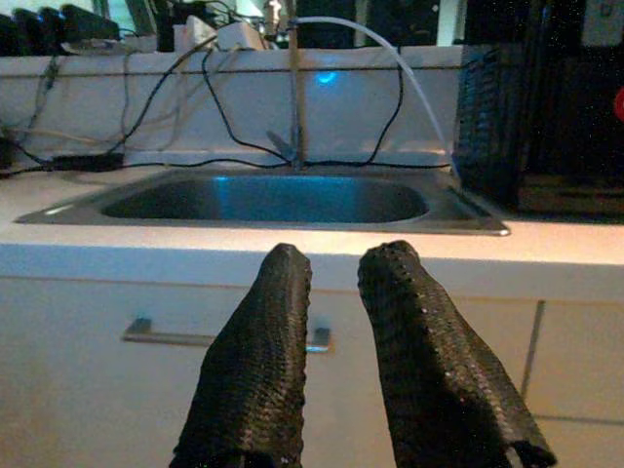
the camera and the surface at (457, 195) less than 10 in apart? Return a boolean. false
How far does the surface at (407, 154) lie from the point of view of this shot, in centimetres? It's about 81.9 cm away.
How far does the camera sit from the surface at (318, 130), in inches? Around 32.6 in.
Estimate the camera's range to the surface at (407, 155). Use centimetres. The camera is 81.8 cm from the surface at (407, 155).
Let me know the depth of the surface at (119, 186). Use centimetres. Maybe 64.7 cm.
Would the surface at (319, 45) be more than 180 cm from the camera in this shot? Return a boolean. false
